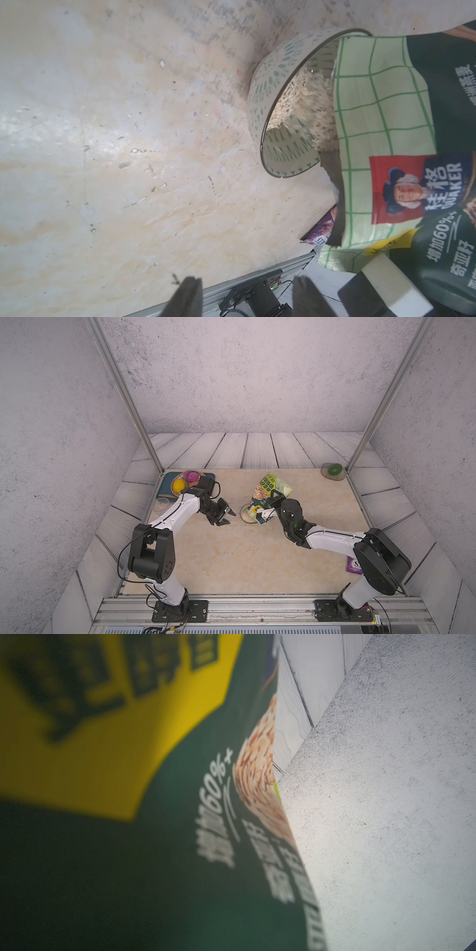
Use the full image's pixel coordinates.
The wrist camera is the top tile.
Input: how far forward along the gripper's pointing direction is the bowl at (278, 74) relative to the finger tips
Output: 8.4 cm.
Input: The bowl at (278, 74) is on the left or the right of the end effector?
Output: Right.
